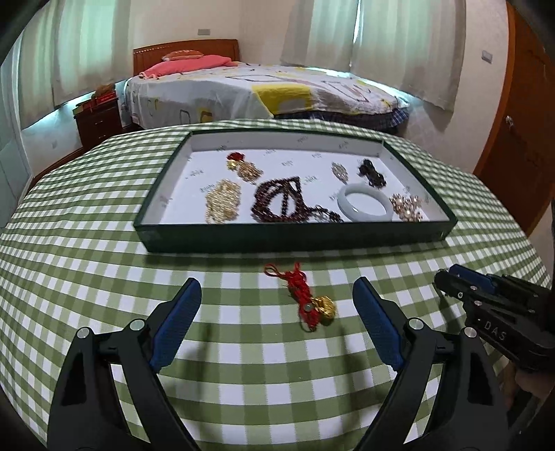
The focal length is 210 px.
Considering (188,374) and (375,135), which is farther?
(375,135)

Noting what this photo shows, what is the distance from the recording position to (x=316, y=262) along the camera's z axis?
0.178m

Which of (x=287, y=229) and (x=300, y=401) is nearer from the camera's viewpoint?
(x=300, y=401)

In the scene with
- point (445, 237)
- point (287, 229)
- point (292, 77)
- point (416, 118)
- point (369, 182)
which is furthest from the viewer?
point (416, 118)

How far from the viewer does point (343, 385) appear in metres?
0.104

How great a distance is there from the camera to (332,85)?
0.861 m

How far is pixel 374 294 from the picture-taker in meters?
0.092

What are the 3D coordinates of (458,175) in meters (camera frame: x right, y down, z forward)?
(0.454, -0.122, 0.385)

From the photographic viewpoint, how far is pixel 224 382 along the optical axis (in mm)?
103

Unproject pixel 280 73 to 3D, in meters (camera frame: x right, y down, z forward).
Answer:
(0.015, -0.824, 0.959)

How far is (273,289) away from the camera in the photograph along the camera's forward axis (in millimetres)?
157

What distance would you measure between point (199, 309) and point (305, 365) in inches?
3.27

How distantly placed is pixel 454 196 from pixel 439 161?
0.607 feet

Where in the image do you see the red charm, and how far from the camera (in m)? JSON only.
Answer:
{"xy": [307, 300], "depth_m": 0.141}

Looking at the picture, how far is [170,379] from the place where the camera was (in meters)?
0.098

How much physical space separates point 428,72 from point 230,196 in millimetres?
1724

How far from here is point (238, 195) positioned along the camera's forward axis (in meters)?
0.225

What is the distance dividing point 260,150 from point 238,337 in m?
0.270
